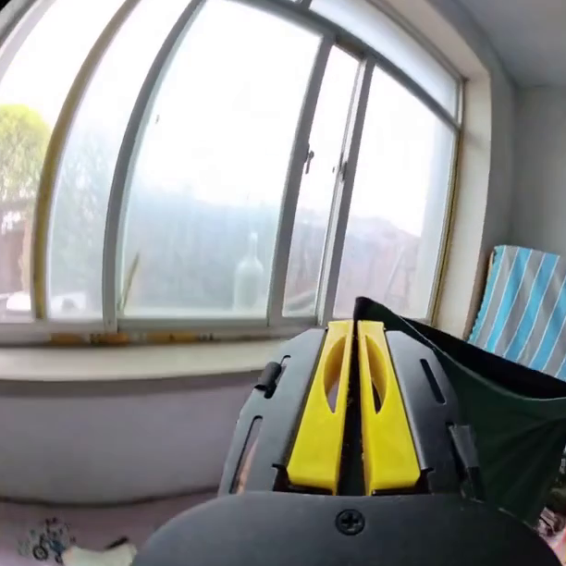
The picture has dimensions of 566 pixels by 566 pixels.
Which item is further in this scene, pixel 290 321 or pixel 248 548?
pixel 290 321

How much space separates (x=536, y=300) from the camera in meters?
1.026

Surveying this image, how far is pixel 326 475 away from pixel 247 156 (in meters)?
1.124

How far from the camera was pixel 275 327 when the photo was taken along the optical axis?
3.658 feet

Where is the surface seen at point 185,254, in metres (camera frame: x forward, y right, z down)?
(0.963, -0.365, -0.110)

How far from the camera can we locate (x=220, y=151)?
0.969m

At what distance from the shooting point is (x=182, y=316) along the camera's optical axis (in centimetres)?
94.7

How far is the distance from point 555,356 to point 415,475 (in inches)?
66.34

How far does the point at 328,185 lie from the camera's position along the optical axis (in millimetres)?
1222

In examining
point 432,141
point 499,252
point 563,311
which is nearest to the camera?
point 563,311

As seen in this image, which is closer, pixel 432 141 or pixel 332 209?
pixel 332 209

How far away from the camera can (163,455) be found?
2.268ft

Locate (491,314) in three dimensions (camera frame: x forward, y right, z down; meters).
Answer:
(1.290, 1.311, 0.161)

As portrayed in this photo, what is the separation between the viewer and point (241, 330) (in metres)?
1.047

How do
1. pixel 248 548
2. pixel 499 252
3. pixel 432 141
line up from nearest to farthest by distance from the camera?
pixel 248 548 → pixel 499 252 → pixel 432 141

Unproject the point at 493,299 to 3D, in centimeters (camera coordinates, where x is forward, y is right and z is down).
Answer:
(128.8, 131.4, 5.6)

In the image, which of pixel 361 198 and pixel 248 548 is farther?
pixel 361 198

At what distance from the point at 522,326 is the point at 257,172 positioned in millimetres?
1653

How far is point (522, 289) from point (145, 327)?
191.9 cm

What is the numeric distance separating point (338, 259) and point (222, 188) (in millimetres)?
624

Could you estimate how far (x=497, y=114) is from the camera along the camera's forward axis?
55.52 inches

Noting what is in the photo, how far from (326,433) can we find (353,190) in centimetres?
139.2

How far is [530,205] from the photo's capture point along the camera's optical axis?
154.7 centimetres
